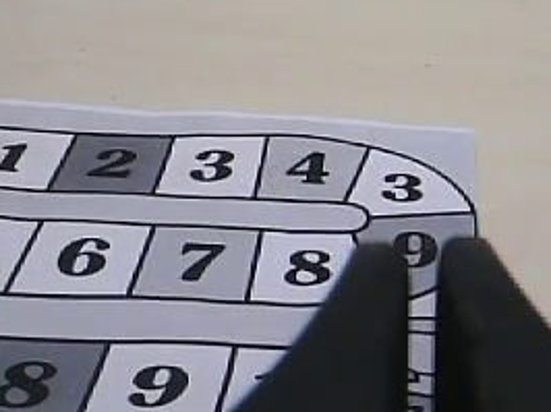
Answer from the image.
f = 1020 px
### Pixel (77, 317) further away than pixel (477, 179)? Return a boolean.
False

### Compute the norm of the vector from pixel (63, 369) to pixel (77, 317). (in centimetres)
2.6

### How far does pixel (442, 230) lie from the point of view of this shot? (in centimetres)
44.7

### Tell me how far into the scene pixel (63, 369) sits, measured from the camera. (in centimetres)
38.6

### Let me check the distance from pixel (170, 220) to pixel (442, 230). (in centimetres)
11.8

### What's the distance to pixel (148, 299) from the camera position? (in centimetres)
41.5

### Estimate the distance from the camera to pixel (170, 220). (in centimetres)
45.4

